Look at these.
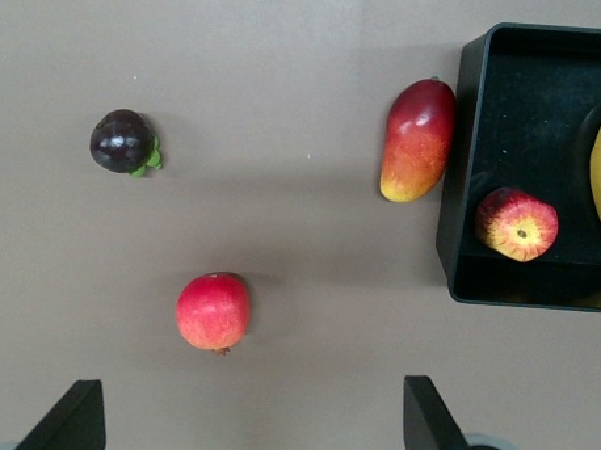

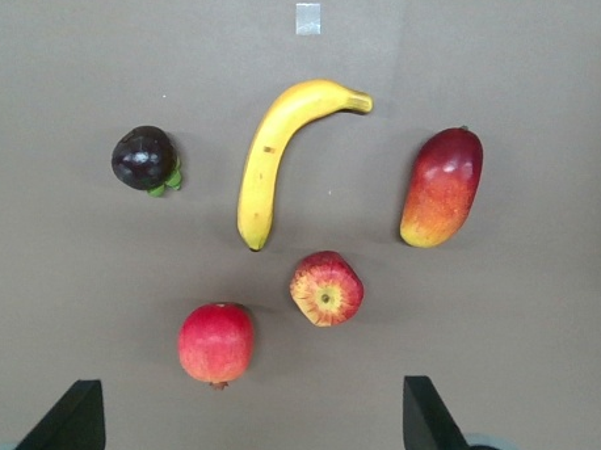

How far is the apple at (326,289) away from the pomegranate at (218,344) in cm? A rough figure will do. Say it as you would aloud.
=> twelve centimetres
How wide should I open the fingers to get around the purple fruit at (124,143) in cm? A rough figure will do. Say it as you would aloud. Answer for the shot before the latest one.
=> six centimetres
